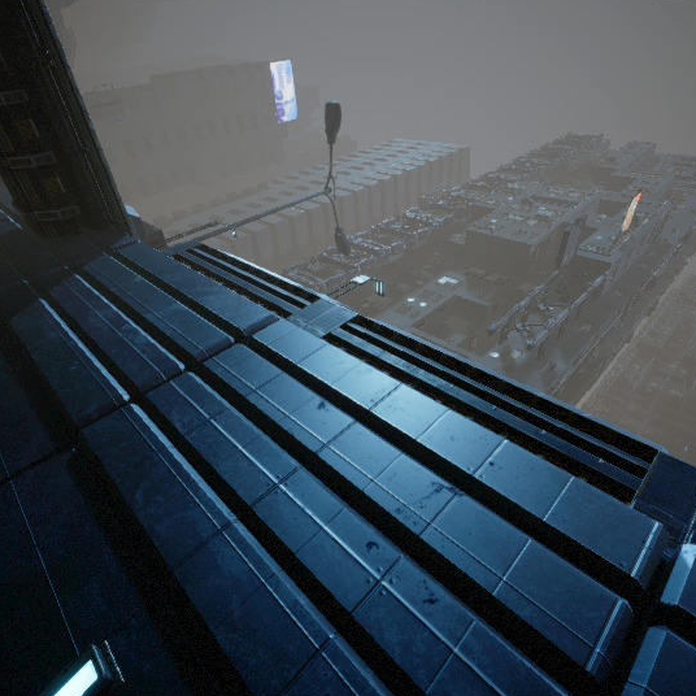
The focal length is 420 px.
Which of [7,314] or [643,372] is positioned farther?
[643,372]

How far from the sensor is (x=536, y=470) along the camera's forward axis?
453 cm

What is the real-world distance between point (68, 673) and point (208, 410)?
2956mm

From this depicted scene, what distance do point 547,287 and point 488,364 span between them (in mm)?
8404

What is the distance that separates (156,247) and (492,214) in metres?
32.7

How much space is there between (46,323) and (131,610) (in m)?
6.20

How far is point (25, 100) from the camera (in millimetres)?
9626

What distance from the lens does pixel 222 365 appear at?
20.8 ft

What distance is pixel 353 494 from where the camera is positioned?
177 inches

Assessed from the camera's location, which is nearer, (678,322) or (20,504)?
(20,504)

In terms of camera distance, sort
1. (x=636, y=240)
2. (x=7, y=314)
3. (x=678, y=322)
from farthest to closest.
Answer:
(x=678, y=322) → (x=636, y=240) → (x=7, y=314)

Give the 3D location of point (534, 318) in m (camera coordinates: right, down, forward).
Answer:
(13.87, -2.17, 31.80)

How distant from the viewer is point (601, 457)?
5371 mm

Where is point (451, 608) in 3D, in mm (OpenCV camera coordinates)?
(864, 2193, 3489)

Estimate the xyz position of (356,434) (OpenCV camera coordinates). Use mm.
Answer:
(95, 1059, 5078)

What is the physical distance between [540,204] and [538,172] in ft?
45.7

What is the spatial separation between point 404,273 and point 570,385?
1685cm

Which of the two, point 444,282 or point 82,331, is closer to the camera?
point 82,331

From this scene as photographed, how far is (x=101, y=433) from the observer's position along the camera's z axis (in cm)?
534

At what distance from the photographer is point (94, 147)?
34.8 ft

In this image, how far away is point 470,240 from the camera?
128 feet

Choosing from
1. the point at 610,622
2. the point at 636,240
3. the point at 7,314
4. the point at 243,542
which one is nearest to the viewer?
the point at 610,622

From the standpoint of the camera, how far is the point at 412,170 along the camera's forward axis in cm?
6713
